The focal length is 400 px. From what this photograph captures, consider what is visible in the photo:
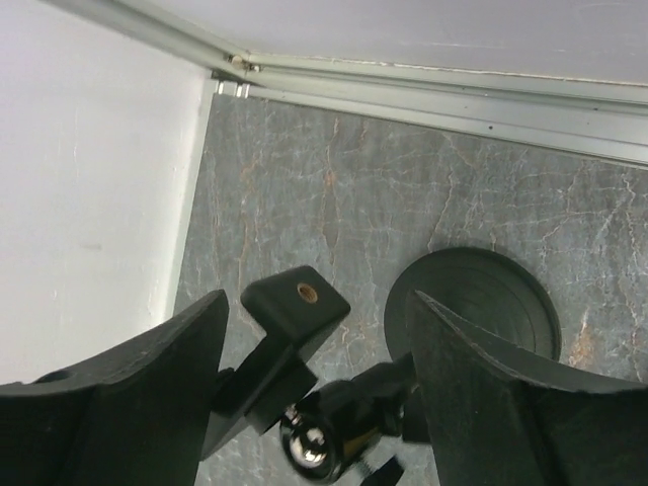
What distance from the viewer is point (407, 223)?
0.951 ft

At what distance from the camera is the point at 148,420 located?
82 mm

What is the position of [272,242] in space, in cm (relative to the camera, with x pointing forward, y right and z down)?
(36.5, -4.5, -0.1)

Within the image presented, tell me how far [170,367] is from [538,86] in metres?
0.258

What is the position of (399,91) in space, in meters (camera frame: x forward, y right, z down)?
(0.292, 0.057, -0.113)

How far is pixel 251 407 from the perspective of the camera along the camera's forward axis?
4.92 inches

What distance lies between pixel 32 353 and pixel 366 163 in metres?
0.371

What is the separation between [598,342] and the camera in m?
0.225

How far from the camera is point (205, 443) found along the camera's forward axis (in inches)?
5.50

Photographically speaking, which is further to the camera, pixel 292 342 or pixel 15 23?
pixel 15 23

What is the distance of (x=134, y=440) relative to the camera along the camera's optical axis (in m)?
0.076

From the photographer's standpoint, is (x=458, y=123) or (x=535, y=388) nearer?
(x=535, y=388)

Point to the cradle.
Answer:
(297, 296)

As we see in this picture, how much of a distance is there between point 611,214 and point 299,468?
0.213m

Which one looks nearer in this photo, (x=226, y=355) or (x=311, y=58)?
(x=311, y=58)

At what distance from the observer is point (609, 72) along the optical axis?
0.705 ft

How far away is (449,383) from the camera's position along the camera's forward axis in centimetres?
10.2

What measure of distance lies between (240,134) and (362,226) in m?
0.163
